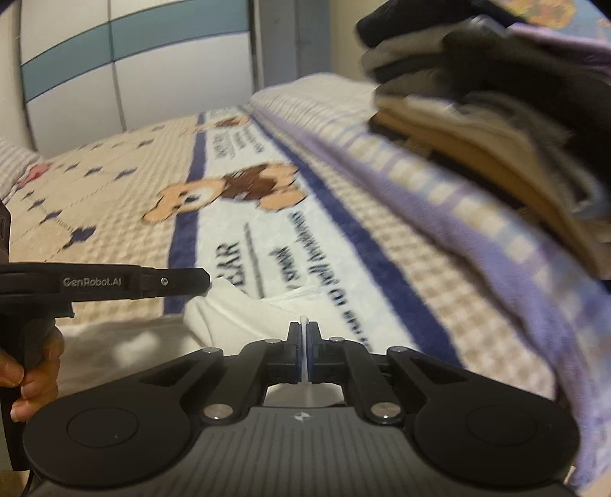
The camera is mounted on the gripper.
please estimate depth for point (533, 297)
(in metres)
It's about 0.167 m away.
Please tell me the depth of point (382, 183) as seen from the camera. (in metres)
The depth is 0.324 m.
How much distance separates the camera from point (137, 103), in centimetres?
Looks like 135.6 cm.
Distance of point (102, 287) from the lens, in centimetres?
Maybe 11.2 cm.
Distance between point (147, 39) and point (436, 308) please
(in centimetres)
Just about 194.7 cm.
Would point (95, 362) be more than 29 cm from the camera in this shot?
nope
